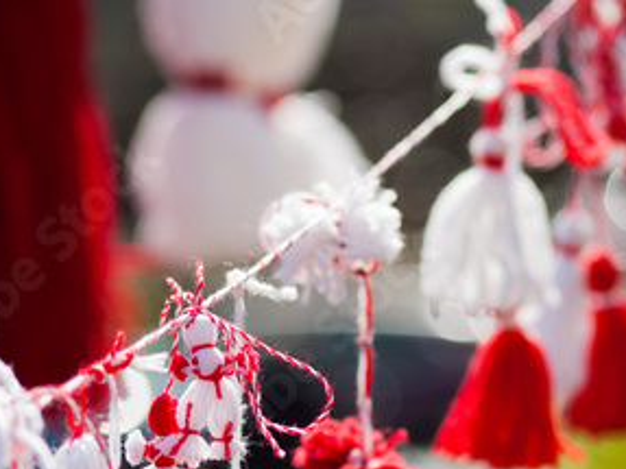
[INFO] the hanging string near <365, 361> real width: 0.4 cm
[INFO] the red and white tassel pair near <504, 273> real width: 3.6 cm
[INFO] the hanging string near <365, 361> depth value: 53.2 cm
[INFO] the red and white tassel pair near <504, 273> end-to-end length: 12.0 cm
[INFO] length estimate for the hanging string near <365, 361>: 5.0 cm
